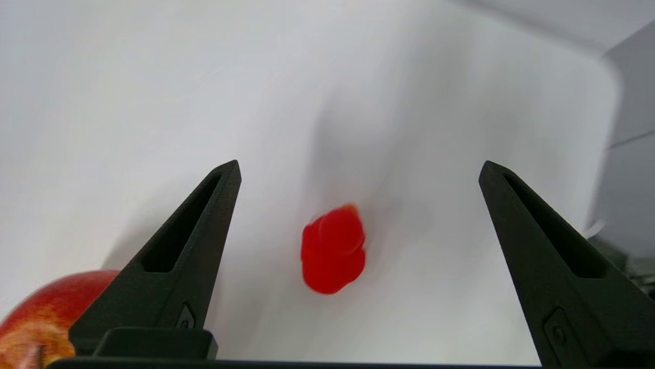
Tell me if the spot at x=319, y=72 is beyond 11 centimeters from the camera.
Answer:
Yes
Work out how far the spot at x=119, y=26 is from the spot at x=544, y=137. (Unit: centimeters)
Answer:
Approximately 34.8 centimeters
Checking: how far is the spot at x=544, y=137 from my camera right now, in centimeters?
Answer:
Approximately 26.2 centimeters
